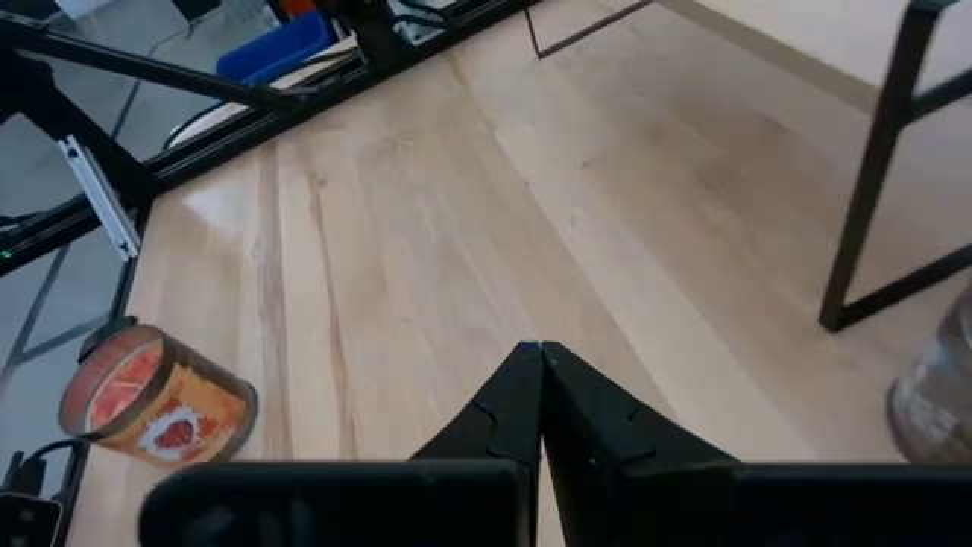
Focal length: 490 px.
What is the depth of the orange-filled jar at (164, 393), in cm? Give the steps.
Real size ~ 7.5 cm
Opposite edges: (141, 458), (182, 343)
Apparent size = sqrt((182 - 141)**2 + (458 - 343)**2) = 122 px
Distance = focal length * real size / apparent size = 490 * 7.5 / 122 = 30.1 cm
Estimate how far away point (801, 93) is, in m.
0.386
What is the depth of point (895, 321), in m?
0.263
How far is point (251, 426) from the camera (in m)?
0.359
